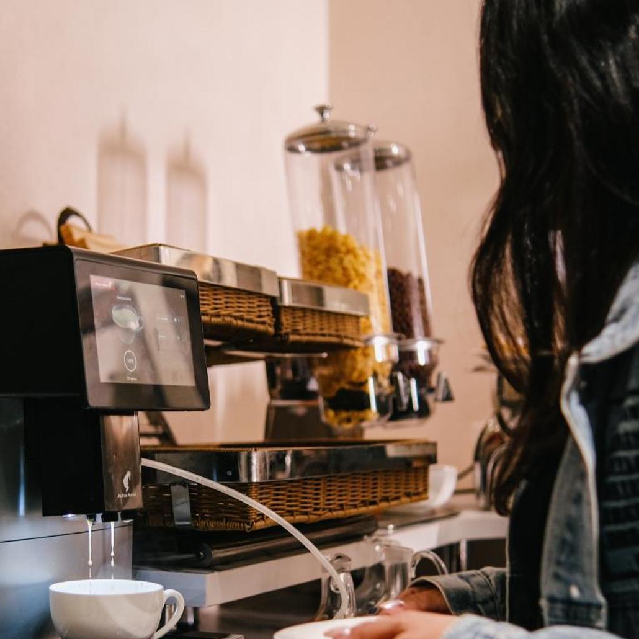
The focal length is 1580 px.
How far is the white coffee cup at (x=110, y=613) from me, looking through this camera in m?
about 1.57 m
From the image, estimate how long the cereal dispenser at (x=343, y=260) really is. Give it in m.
about 0.49 m
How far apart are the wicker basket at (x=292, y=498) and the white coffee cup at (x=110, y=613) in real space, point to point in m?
about 0.39 m
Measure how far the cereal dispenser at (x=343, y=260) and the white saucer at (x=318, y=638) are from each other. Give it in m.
about 1.05 m
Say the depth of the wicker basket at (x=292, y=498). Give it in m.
about 1.89 m
